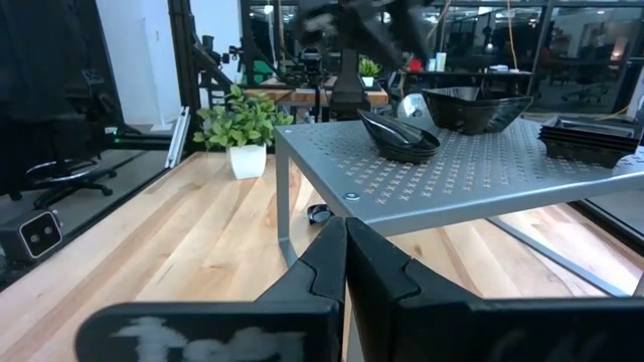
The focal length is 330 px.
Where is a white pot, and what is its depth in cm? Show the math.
Location: (247, 156)
Endpoints: (230, 163), (265, 160)
Apparent size = √((265 − 230)² + (163 − 160)²) = 35 px
Actual size ≈ 6.2 cm
Depth = focal length × actual size ÷ apparent size = 330 × 6.2 ÷ 35 = 58.5 cm
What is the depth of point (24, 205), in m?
2.616
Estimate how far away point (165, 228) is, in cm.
45.3
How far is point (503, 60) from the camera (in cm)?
413.1
